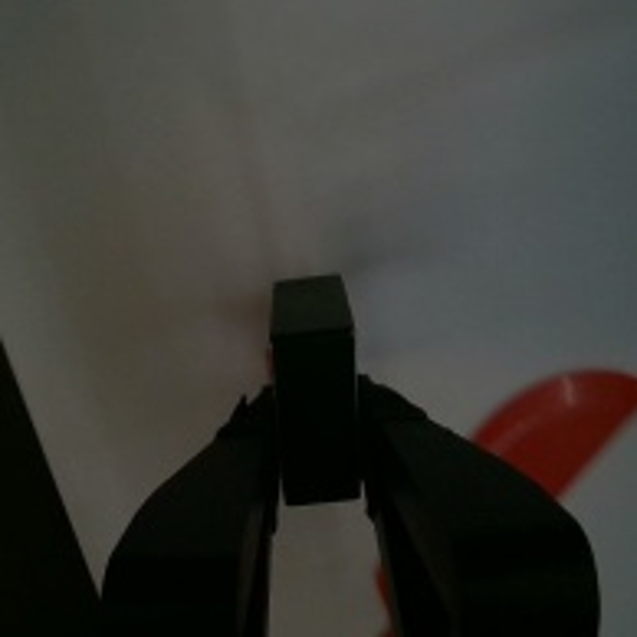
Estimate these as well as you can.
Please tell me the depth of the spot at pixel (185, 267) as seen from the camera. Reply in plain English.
Approximately 176 mm.
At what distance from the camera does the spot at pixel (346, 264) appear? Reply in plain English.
Around 177 mm.
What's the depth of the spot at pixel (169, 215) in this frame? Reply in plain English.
I'd say 172 mm.
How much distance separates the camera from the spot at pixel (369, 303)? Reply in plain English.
Depth: 180 mm.
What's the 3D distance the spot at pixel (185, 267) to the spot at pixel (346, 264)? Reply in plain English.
Looks like 55 mm.
